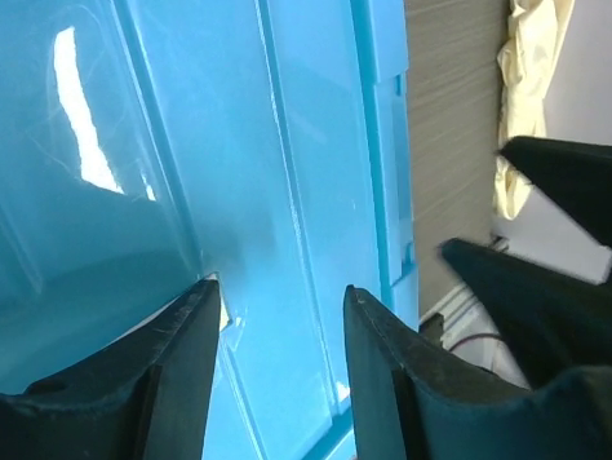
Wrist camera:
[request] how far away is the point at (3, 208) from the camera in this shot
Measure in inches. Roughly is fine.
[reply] 4
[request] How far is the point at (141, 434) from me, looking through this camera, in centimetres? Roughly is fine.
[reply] 7
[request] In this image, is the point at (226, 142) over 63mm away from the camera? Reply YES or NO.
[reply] YES
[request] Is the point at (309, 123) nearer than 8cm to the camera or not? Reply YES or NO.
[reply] NO
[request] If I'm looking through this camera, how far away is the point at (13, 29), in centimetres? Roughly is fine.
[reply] 9
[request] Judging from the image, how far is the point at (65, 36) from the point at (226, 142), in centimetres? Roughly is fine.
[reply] 5
